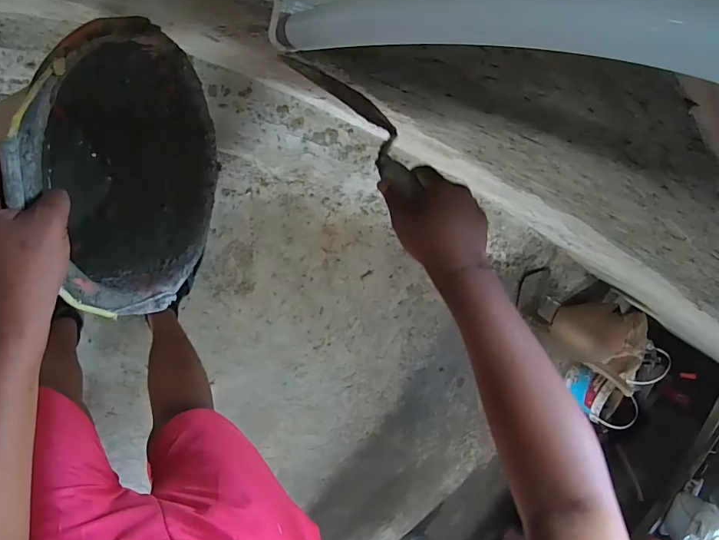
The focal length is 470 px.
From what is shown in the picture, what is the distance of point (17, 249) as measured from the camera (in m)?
0.232

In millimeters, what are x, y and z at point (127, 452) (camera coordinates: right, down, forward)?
(-661, 527, 1178)

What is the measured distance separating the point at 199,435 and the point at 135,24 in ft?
1.862

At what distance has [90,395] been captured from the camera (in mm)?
1098

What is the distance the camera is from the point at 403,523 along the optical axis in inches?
81.46

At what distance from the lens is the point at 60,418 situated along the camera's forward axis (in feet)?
1.673

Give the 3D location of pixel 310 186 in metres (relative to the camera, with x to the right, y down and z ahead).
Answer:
(-0.122, -0.219, 1.220)

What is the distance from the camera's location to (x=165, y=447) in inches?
25.10

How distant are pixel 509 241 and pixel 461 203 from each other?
4.112 ft

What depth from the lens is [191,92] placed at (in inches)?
19.03

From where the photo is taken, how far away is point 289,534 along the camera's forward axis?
50.3 cm

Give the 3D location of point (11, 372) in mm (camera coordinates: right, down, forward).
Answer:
(-213, 59, 229)

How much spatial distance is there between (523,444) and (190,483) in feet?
1.350

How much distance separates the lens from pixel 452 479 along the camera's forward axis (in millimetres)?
2191

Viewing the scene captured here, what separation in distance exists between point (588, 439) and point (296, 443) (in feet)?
4.242

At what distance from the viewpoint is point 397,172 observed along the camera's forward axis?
51.4cm

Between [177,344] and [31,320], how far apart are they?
0.693 m
